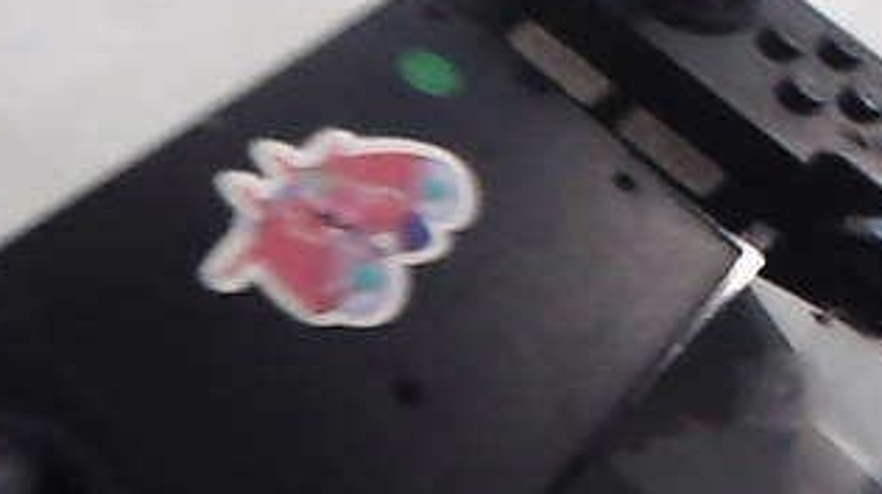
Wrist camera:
Would a ruler show the reddish sticker as wider than 0.83 inches?
Answer: yes
the depth at the reddish sticker? I need it in inches.
Answer: About 7.9 inches from the camera.
